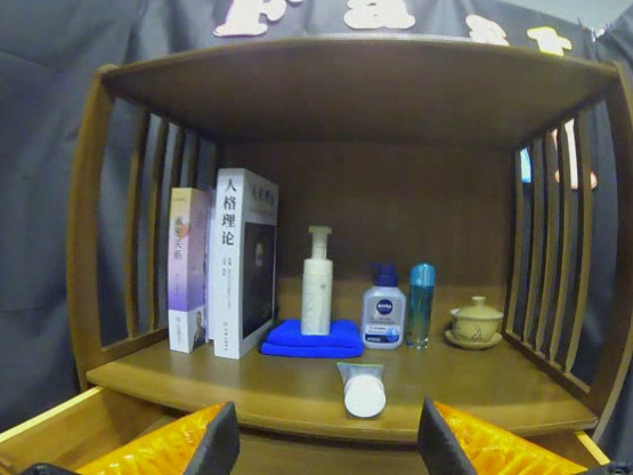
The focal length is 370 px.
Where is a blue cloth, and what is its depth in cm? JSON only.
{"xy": [292, 345], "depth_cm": 47.1}
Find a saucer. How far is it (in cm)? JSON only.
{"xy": [459, 341], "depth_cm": 51.4}
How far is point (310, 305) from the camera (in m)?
0.53
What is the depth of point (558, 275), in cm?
40.2
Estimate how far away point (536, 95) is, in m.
0.34
